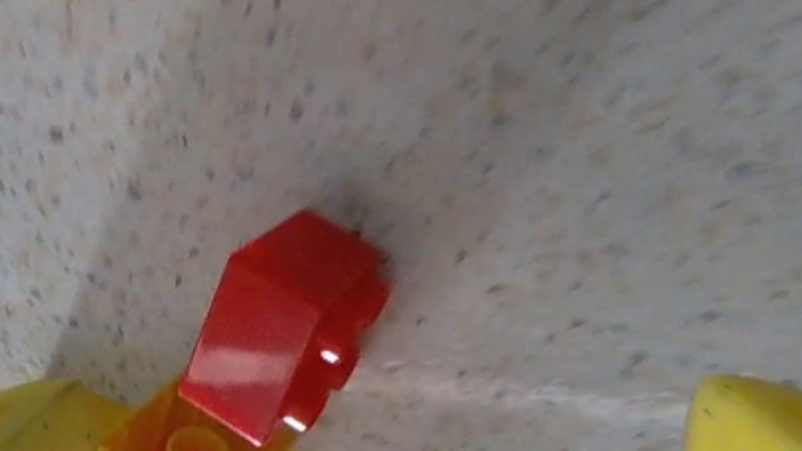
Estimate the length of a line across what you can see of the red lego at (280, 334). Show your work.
True size ≈ 4.2 cm
Edges: (235, 430), (334, 225)
Apparent size = √((334 − 235)² + (430 − 225)²) = 228 px
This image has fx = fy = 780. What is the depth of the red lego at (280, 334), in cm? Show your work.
Distance from the camera = focal length × true size / apparent size = 780 × 4.2 / 228 = 14.4 cm
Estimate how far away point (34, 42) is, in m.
0.180
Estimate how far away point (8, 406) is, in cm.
8.1
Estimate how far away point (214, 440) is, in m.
0.161
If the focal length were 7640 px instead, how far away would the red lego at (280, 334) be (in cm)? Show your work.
Distance from the camera = focal length × true size / apparent size = 7640 × 4.2 / 228 = 140.7 cm
